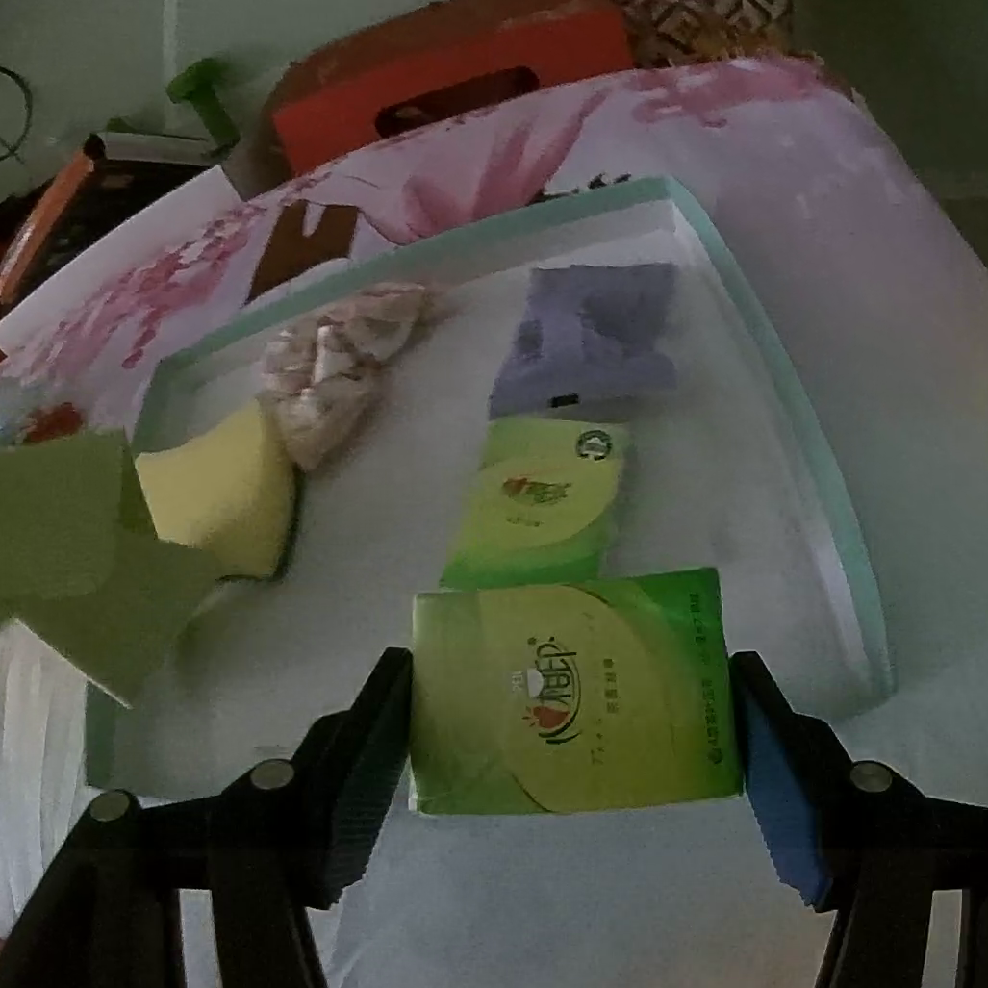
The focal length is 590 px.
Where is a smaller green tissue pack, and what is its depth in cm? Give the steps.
Location: (541, 509)
Opposite edges: (468, 493), (616, 522)
Size in pixels = √((616 − 468)² + (522 − 493)²) = 151 px
Physical size ≈ 4.7 cm
Distance from the camera = focal length × physical size / size in pixels = 590 × 4.7 / 151 = 18.4 cm
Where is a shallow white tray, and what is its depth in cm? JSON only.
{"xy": [834, 499], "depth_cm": 15.8}
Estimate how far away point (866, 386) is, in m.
0.204
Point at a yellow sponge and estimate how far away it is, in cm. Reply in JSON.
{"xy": [218, 490], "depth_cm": 20.7}
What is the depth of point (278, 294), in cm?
31.6
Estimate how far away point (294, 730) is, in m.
0.187
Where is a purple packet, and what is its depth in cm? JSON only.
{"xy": [594, 341], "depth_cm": 18.8}
